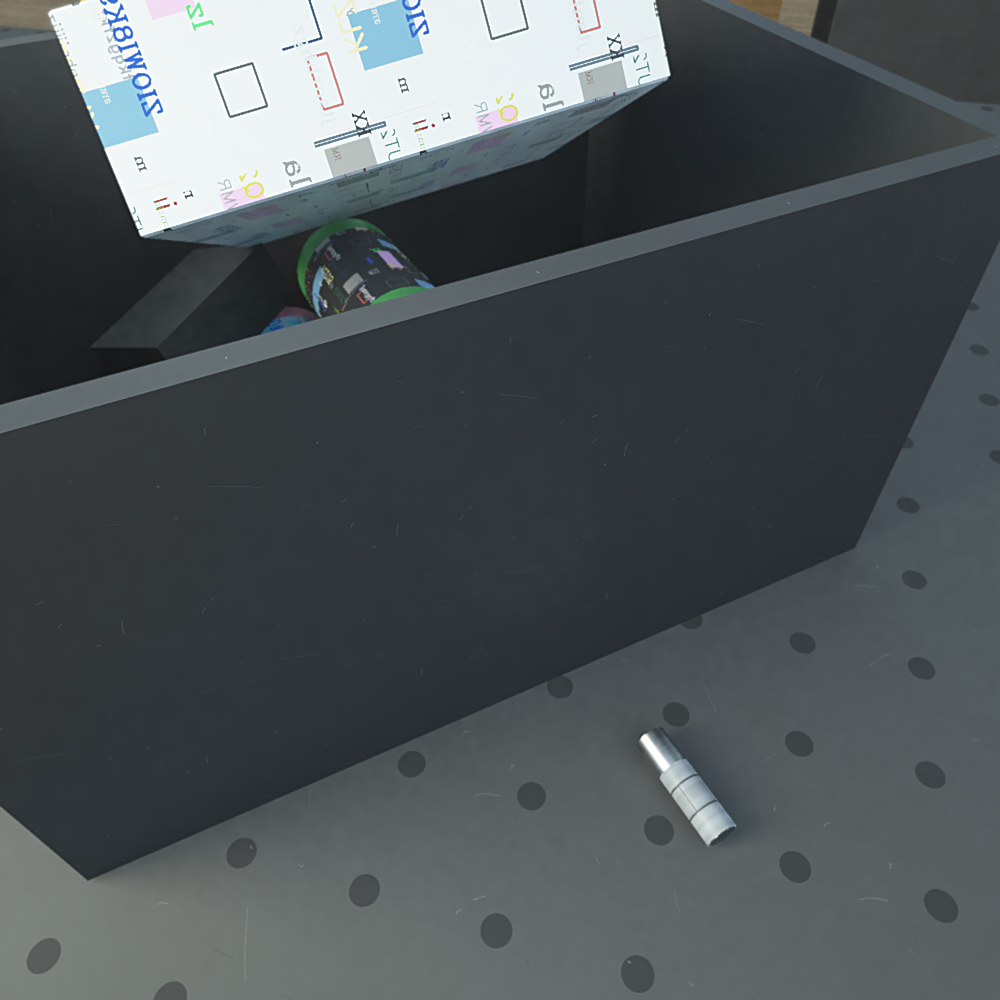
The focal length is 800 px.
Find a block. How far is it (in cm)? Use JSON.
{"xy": [198, 308], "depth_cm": 39.6}
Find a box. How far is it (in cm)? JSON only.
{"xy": [339, 99], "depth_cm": 23.9}
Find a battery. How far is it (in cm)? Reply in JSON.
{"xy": [686, 787], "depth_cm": 33.5}
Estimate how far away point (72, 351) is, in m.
0.477
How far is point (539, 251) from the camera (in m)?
0.575
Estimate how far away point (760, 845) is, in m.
0.332
